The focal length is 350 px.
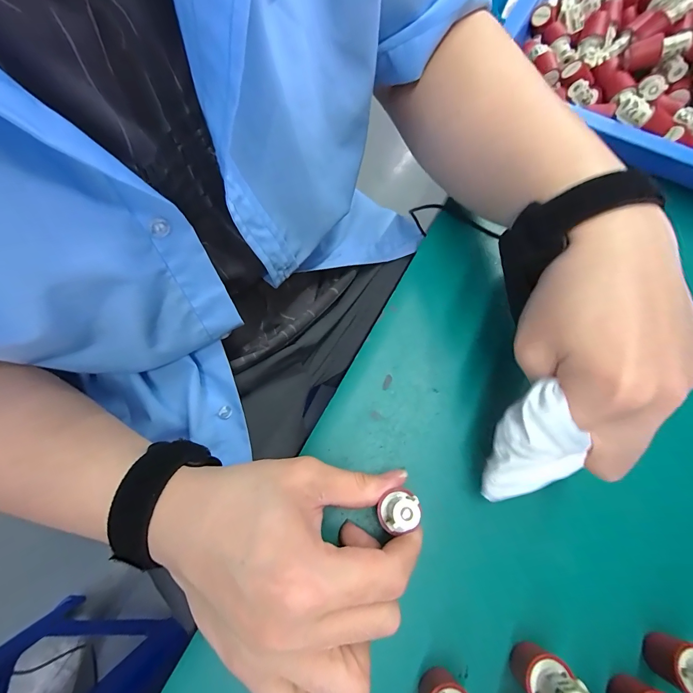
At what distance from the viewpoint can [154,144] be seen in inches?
7.35

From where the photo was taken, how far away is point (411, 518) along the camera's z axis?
0.172 m

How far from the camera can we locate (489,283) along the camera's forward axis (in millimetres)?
275

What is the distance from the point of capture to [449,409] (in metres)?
0.236

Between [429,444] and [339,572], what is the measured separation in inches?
4.11

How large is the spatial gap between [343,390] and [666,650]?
0.225 metres

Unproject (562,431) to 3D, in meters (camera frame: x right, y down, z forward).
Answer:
(0.099, 0.039, 0.159)

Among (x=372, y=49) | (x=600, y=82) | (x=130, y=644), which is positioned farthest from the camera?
(x=130, y=644)

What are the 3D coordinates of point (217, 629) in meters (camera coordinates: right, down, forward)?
(-0.060, 0.132, 0.162)

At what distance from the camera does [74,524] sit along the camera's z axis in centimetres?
18.2

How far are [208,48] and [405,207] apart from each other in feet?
1.050

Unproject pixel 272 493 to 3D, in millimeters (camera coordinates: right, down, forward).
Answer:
(-36, 72, 170)

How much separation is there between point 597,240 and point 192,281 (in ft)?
0.776

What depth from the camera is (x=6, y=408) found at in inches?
7.96

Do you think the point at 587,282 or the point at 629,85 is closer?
the point at 587,282

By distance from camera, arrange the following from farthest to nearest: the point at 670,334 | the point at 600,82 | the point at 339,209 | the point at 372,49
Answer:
the point at 600,82, the point at 339,209, the point at 372,49, the point at 670,334

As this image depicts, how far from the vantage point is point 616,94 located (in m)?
0.307

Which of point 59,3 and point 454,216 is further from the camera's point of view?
point 454,216

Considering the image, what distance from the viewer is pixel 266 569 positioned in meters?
0.145

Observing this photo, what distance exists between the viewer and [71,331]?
0.201m

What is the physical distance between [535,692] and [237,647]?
0.142 meters

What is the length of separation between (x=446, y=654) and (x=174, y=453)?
186 mm

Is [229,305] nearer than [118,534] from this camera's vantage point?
No
